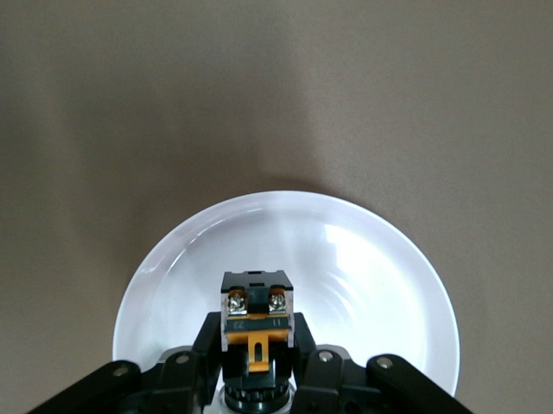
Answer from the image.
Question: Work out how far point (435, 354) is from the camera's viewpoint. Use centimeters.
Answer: Approx. 19cm

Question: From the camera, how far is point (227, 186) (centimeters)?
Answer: Approx. 19cm

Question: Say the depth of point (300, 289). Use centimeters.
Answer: Approx. 19cm

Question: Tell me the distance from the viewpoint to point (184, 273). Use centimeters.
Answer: Approx. 19cm

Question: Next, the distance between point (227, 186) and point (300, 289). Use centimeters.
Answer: Approx. 7cm

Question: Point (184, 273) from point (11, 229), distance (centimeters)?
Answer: Approx. 10cm

